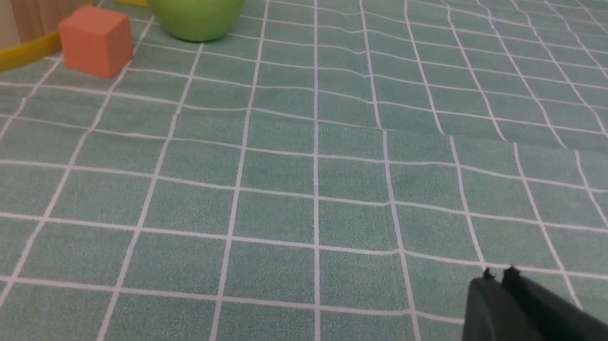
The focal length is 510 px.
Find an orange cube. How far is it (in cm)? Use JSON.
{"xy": [96, 39], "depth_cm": 35.0}
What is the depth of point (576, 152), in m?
0.38
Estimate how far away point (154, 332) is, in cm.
23.0
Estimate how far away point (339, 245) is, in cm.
28.4
